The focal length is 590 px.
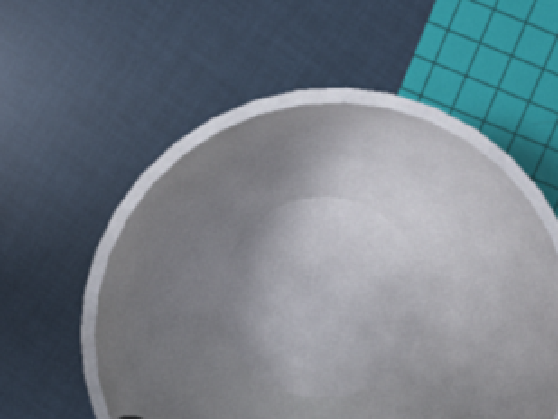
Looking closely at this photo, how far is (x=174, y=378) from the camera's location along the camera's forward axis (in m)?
0.160

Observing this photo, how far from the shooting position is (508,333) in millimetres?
152

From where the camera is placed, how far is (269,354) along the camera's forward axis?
0.176m

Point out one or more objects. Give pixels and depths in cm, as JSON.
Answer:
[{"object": "bowl", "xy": [334, 331], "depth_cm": 17.5}]

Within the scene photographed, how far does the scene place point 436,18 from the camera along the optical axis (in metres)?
0.169

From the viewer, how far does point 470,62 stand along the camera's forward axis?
0.170m

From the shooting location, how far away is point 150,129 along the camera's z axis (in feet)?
0.572

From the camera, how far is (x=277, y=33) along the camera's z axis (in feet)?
0.561

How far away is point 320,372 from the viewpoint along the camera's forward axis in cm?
17.6
